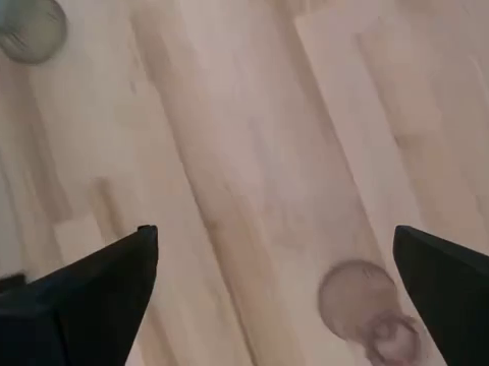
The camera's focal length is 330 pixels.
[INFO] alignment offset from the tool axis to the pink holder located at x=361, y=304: 87mm right; 141mm down
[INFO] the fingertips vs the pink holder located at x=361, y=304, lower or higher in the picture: higher
